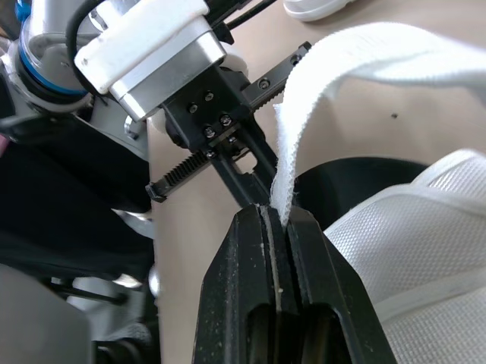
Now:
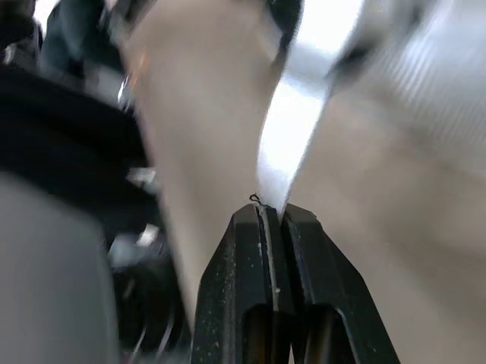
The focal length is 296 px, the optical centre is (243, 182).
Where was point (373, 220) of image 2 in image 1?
out of view
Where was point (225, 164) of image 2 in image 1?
hidden
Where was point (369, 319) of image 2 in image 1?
on the gripper
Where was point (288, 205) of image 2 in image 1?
on the gripper
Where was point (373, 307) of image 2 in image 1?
on the gripper
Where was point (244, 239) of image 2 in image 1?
on the gripper
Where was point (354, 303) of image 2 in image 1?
on the gripper
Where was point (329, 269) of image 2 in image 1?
on the gripper
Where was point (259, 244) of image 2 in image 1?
on the gripper
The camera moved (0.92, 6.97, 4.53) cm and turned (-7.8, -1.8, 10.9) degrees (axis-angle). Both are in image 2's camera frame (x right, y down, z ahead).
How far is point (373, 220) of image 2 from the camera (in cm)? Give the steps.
Match in image 1: out of view, so can't triangulate
Depth by eye ≈ 11.7 cm
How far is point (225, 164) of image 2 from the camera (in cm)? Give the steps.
Match in image 1: hidden, so can't triangulate
Depth by eye ≈ 17.7 cm
